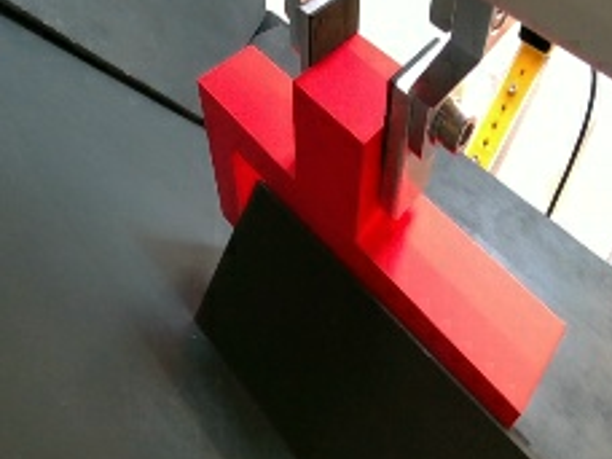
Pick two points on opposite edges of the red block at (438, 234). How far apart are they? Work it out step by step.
Real size ≈ 15.6 cm
Edges: (216, 69), (563, 327)
Apparent size = sqrt((563 - 216)^2 + (327 - 69)^2) = 432 px
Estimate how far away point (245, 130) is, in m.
0.17
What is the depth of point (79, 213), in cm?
16.6
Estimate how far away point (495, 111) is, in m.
0.52
